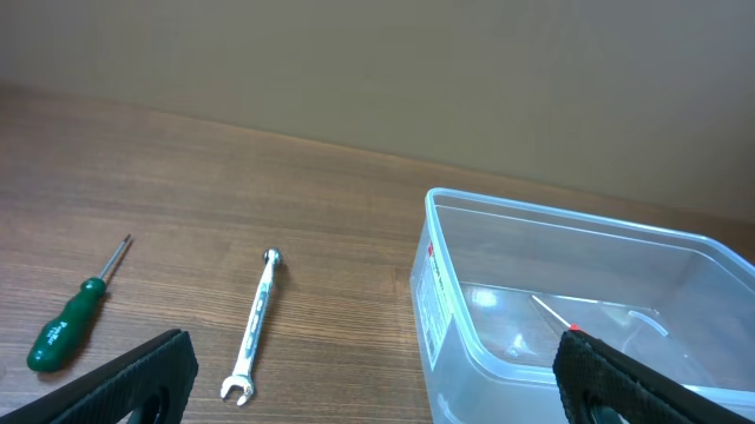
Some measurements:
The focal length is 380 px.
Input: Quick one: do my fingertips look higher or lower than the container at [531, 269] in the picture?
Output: The fingertips are lower in the picture.
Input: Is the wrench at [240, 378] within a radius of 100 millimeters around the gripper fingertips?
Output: No.
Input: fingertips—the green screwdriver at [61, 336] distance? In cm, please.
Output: roughly 25 centimeters
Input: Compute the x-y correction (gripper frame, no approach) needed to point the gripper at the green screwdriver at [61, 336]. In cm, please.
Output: You'd move 20 centimeters left and 10 centimeters down.
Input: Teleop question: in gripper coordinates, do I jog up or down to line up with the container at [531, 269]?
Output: It's down in the gripper's frame.
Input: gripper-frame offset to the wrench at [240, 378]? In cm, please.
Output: Shift 9 centimeters left, 13 centimeters down and 10 centimeters forward.
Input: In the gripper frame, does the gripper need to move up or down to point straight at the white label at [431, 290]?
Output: It's down in the gripper's frame.
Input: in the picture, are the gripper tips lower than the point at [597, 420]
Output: No.
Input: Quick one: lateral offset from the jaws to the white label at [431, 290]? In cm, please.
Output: Approximately 4 centimeters right.
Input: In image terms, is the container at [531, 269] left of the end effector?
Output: No.
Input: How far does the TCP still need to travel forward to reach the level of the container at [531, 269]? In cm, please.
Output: About 25 centimeters, forward only.
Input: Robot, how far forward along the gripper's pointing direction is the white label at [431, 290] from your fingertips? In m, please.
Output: The white label at [431, 290] is 0.15 meters ahead.
